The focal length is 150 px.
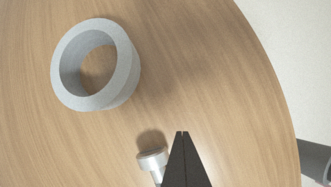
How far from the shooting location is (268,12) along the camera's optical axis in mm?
1158

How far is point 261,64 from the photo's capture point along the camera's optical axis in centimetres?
18.8

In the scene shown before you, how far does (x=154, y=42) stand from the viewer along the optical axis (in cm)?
19.1

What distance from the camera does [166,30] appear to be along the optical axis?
0.631 ft

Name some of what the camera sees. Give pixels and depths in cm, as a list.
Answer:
- bolt [153,162]: 14.4 cm

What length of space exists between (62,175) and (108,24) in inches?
9.35

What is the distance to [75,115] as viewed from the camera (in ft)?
0.611

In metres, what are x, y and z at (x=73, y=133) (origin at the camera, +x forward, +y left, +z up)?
(0.185, 0.134, -0.057)

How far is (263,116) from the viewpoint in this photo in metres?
0.183

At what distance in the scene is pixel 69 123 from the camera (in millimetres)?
186

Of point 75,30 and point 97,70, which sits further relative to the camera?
point 97,70

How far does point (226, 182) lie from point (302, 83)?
1.647m

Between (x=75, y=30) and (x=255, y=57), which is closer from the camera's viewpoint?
(x=75, y=30)

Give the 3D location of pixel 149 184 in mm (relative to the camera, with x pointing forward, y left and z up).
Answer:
(179, 22, -124)

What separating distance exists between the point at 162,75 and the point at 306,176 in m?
2.139

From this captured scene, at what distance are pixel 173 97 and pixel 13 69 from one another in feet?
1.082

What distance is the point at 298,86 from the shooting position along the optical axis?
1102 mm
